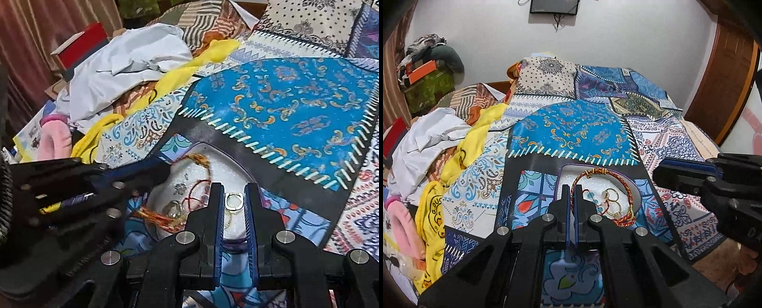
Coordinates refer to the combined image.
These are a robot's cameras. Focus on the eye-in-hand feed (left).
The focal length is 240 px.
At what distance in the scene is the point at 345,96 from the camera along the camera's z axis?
24.7 centimetres

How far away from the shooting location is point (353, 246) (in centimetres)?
13.7

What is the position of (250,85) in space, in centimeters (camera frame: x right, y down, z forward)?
(7.3, -8.3, 27.6)

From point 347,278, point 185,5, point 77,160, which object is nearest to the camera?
point 347,278

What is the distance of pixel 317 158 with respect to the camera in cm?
21.1

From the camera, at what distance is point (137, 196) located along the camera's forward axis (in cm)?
16.1

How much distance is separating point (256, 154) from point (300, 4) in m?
0.42

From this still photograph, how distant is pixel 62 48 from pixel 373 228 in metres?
1.21

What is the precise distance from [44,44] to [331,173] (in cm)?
175.7

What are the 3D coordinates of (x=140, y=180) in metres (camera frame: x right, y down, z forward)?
(-0.035, 0.019, 0.167)

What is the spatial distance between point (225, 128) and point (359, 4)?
0.48 metres

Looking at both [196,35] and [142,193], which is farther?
[196,35]

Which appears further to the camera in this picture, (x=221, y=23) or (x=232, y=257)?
(x=221, y=23)

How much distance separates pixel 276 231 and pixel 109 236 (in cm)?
8.6

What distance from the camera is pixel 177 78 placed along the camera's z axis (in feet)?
1.41

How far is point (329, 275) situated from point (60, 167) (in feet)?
0.62

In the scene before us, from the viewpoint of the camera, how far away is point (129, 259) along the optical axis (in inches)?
3.20

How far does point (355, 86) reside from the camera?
0.27 m

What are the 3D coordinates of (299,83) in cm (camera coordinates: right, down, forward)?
(13.9, -8.9, 27.3)

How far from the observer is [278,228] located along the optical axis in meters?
0.09

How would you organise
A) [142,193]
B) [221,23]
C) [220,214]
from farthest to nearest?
[221,23]
[142,193]
[220,214]

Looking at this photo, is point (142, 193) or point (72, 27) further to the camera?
point (72, 27)

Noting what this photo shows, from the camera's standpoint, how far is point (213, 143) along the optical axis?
251mm
